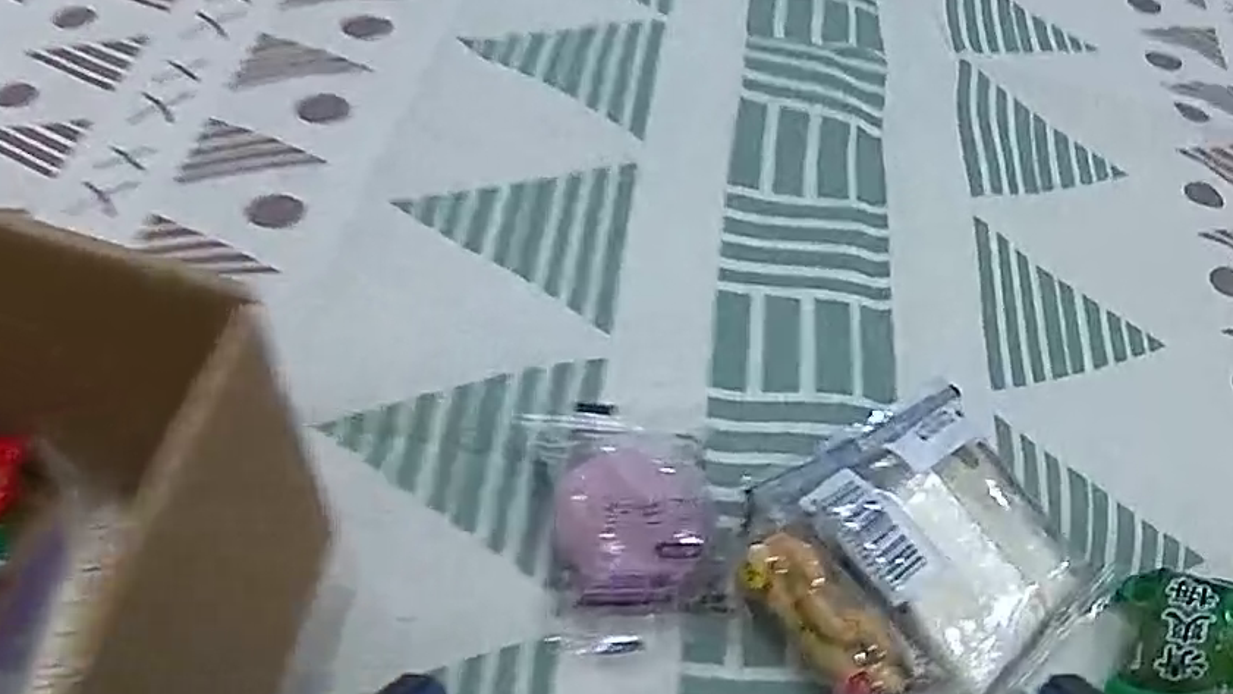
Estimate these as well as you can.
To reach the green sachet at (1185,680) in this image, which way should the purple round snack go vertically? down
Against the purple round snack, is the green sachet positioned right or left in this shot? right
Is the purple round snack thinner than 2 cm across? Nope.
